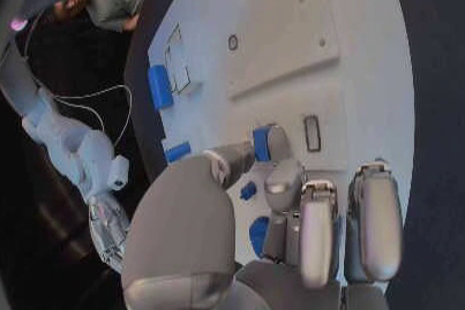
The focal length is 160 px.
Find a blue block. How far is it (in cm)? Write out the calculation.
Location: (159, 84)
Endpoints: (156, 66), (164, 108)
Apparent size = √((164 - 156)² + (108 - 66)²) = 43 px
Physical size ≈ 6.2 cm
Distance = focal length · physical size / apparent size = 160 · 6.2 / 43 = 23.1 cm
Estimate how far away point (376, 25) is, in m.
0.067
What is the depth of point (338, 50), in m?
0.087
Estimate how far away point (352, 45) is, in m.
0.082
